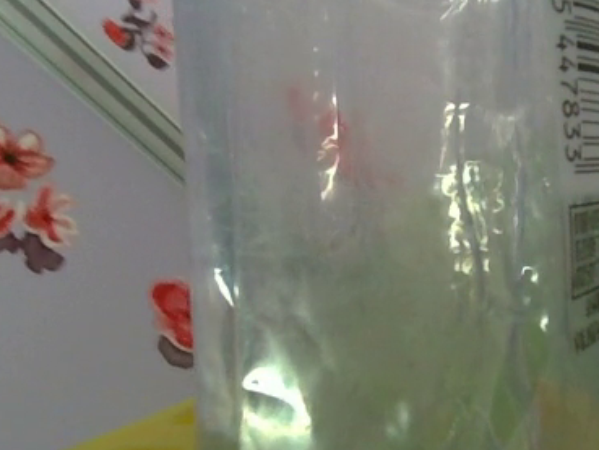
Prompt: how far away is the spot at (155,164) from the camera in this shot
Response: about 66 centimeters

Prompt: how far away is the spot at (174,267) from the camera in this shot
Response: about 68 centimeters

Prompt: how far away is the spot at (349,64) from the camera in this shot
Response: about 7 centimeters

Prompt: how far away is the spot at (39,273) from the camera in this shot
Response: about 61 centimeters

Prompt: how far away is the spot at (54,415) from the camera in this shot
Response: about 61 centimeters

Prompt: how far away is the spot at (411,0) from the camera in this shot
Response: about 7 centimeters

